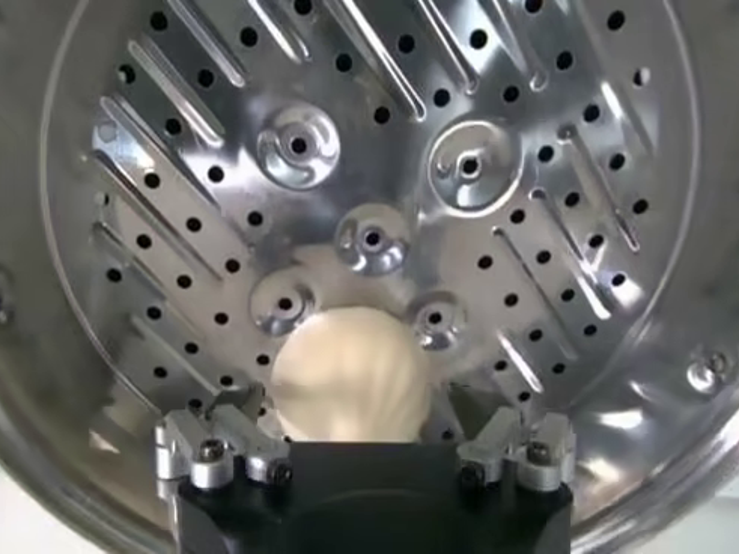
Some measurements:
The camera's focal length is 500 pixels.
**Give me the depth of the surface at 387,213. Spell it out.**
two hundred twenty millimetres

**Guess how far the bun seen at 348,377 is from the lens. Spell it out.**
two hundred thirty-five millimetres

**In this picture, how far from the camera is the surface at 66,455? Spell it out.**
one hundred eighty-two millimetres

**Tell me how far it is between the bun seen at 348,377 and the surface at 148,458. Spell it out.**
ninety-six millimetres

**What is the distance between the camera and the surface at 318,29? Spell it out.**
one hundred eighty-seven millimetres

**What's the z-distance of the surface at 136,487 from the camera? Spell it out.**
one hundred ninety-three millimetres

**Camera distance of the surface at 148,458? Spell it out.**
two hundred thirteen millimetres

